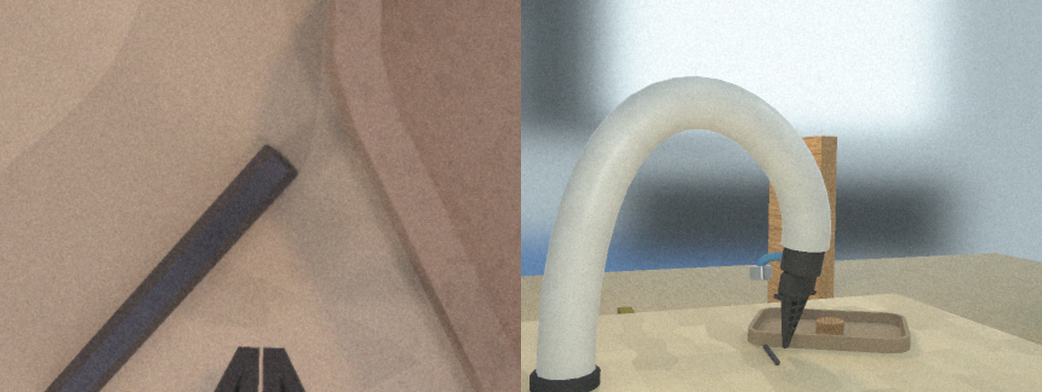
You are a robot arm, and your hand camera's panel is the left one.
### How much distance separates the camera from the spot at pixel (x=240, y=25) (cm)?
Roughly 10.4 cm

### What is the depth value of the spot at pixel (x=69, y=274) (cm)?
Roughly 11.7 cm

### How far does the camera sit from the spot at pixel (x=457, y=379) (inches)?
Roughly 4.6 in

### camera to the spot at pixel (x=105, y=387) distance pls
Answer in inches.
Roughly 4.8 in

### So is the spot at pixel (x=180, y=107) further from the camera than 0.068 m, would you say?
Yes

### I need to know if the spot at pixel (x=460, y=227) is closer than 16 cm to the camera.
Yes

